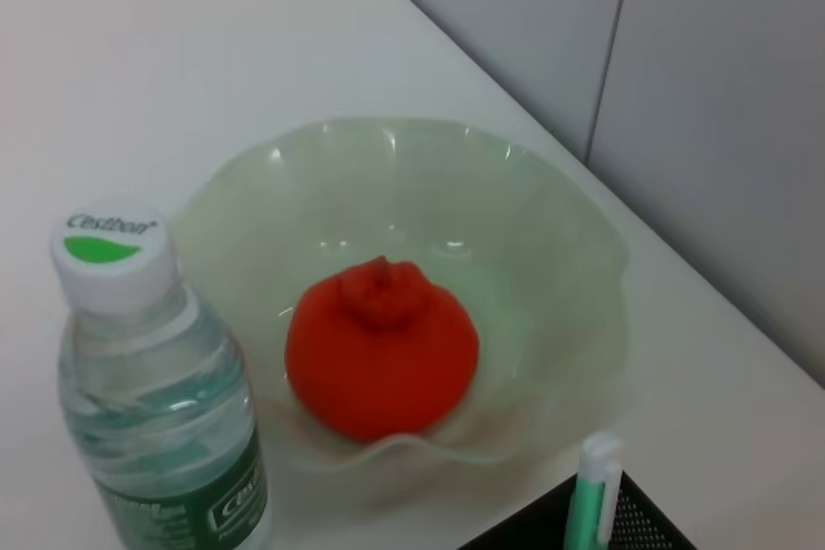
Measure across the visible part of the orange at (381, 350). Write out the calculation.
Actual span ≈ 8.3 cm
Opposite edges: (295, 394), (464, 310)
Span in the image = √((464 − 295)² + (394 − 310)²) = 189 px
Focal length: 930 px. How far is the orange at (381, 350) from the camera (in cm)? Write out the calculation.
Distance from the camera = focal length × actual span / span in the image = 930 × 8.3 / 189 = 40.8 cm
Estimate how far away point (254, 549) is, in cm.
37.5
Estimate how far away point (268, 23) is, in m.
0.644
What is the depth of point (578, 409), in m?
0.406
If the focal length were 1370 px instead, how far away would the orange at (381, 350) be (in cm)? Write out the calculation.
Distance from the camera = focal length × actual span / span in the image = 1370 × 8.3 / 189 = 60.2 cm
